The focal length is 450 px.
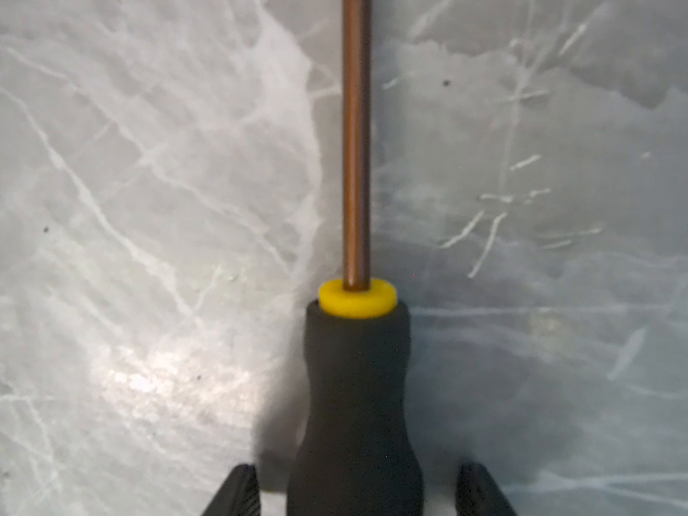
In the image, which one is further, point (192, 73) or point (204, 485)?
point (204, 485)

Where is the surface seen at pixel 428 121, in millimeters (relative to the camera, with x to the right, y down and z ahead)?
(16, -24, 80)

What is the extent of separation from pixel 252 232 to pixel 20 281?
2.07 inches

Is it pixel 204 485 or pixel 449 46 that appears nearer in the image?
pixel 449 46

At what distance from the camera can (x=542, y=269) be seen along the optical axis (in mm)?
84

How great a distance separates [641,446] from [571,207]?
0.05m

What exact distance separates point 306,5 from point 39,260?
0.07m

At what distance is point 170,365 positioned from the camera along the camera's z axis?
0.329 ft

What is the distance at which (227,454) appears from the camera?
0.10m

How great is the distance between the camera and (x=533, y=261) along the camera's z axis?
0.08 metres

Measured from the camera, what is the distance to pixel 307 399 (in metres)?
0.10

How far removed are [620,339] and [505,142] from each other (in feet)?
0.14

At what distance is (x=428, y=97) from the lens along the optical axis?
0.08m

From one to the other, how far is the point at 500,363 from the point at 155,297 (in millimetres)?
72

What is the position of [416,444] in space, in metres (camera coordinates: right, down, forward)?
(0.016, 0.037, 0.097)

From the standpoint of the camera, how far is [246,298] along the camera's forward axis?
3.70 inches

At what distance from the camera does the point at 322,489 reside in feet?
0.26

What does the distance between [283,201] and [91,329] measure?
2.01 inches

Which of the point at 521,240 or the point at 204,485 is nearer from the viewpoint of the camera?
the point at 521,240

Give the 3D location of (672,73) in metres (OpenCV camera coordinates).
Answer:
(0.057, -0.030, 0.073)

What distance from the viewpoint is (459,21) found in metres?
0.07
